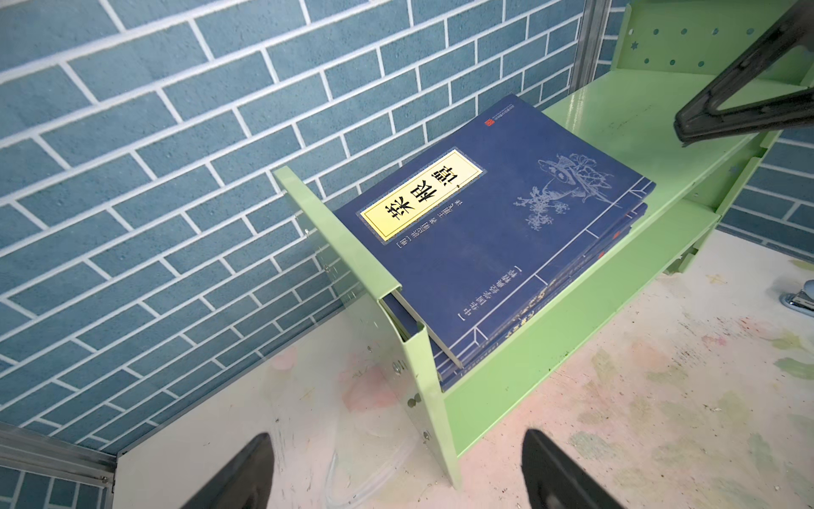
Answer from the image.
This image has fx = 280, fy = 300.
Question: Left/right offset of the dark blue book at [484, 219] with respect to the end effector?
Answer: For the dark blue book at [484, 219]: 6.3 centimeters to the right.

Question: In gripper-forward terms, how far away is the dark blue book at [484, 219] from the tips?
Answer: Around 13.0 centimeters to go.

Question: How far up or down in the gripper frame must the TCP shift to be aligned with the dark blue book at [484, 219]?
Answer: 3.3 centimeters up.

